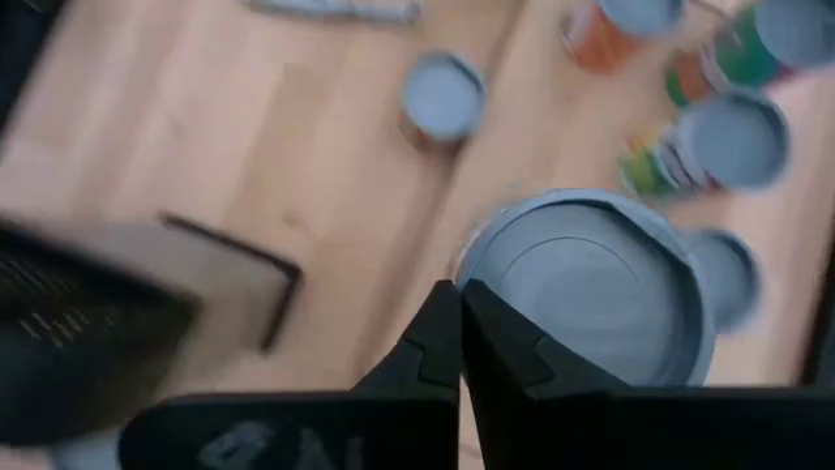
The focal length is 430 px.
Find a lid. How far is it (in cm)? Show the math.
Pixel: (578, 255)
Endpoints: (500, 215), (713, 340)
Apparent size = √((713 − 500)² + (340 − 215)²) = 247 px
Physical size ≈ 6.4 cm
Depth = focal length × physical size / apparent size = 430 × 6.4 / 247 = 11.1 cm
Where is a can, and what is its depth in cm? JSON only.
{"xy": [613, 26], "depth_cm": 29.1}
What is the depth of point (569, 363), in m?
0.07
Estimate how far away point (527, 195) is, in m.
0.33
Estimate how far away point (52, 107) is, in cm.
34.7
